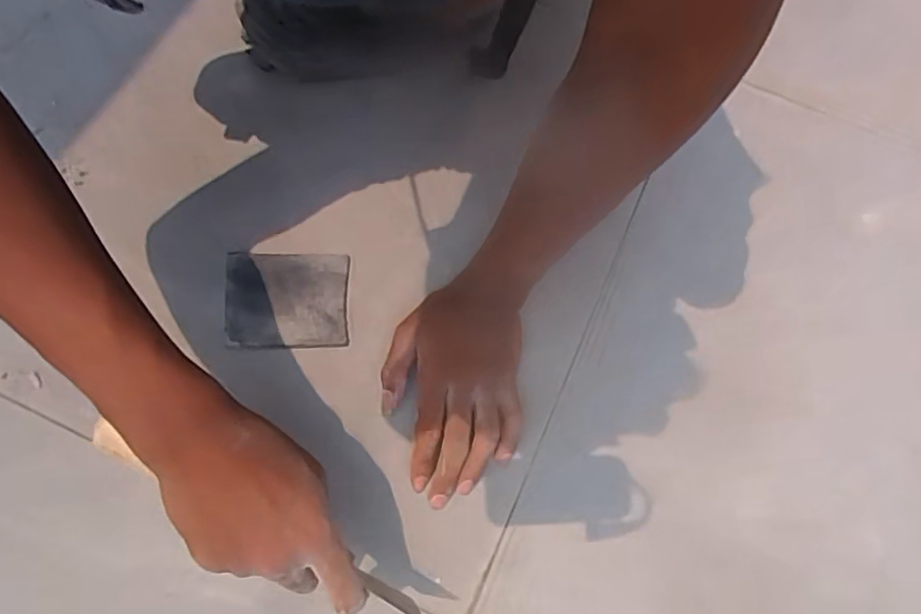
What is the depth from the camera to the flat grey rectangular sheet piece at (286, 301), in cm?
52.7
